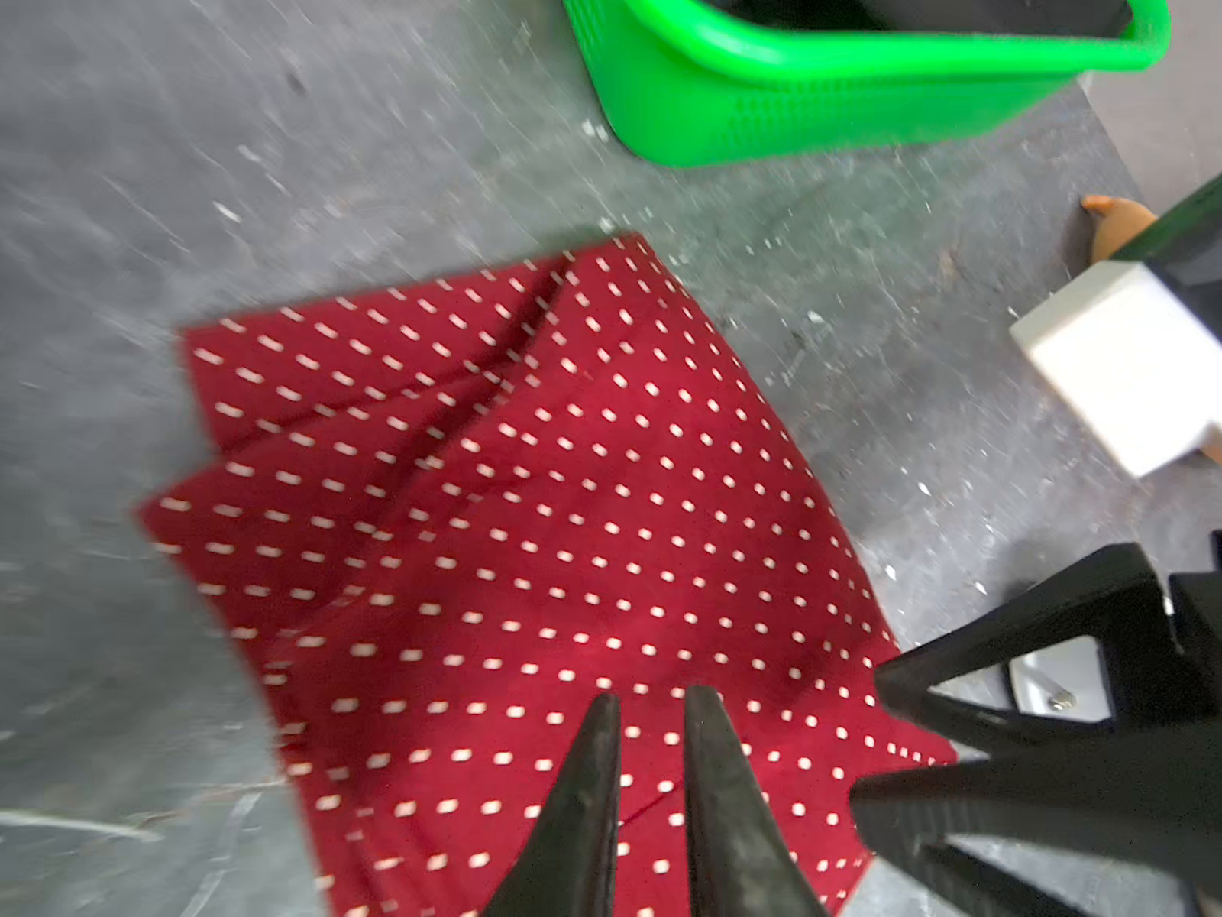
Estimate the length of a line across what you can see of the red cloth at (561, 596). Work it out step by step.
True size: about 19.7 cm
Edges: (281, 732), (812, 475)
Apparent size = sqrt((812 - 281)^2 + (732 - 475)^2) = 590 px
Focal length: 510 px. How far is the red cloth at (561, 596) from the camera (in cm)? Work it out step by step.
Distance from the camera = focal length * true size / apparent size = 510 * 19.7 / 590 = 17.0 cm
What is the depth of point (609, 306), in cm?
20.3
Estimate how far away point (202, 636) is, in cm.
16.4
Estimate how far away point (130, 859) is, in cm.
14.7
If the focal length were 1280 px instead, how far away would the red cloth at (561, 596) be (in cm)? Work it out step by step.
Distance from the camera = focal length * true size / apparent size = 1280 * 19.7 / 590 = 42.7 cm
